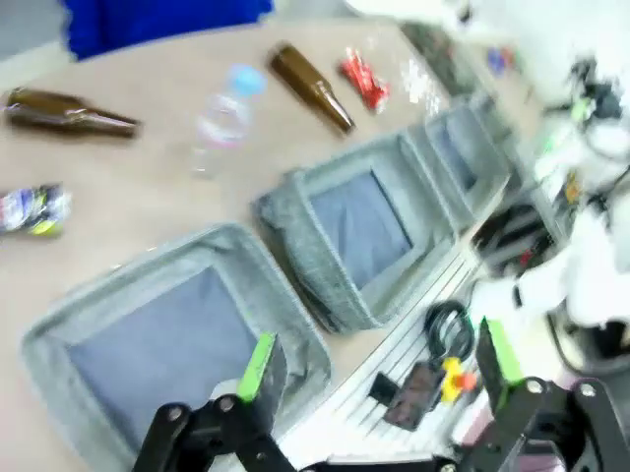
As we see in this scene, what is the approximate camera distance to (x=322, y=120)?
658 mm

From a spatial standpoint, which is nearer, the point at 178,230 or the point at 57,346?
the point at 57,346

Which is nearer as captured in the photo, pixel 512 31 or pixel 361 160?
pixel 361 160

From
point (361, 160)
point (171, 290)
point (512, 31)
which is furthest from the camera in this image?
point (512, 31)

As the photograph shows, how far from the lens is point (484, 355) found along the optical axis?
4.79 inches

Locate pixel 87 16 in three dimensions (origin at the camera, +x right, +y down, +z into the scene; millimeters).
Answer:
(-399, -395, 442)

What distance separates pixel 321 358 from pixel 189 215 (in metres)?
0.243

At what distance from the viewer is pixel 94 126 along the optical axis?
0.368m

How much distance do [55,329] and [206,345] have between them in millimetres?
174

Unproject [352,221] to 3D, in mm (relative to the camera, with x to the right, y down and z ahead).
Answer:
(63, -33, 591)

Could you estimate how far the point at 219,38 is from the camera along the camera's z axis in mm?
568

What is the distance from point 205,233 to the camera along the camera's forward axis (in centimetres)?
38.7

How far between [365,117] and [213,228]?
50.1cm

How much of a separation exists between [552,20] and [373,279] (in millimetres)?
1993

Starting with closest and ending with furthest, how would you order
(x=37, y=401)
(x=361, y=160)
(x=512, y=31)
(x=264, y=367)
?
(x=264, y=367) → (x=37, y=401) → (x=361, y=160) → (x=512, y=31)

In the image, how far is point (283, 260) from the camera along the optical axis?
19.48 inches

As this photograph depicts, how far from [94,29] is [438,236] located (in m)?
0.746

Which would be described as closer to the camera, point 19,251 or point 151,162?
point 19,251

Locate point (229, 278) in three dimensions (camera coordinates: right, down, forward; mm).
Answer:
(-105, 46, 431)

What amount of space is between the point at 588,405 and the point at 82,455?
393 millimetres

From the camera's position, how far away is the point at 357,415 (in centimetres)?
60.7

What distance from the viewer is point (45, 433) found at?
253mm

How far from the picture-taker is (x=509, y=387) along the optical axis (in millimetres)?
91
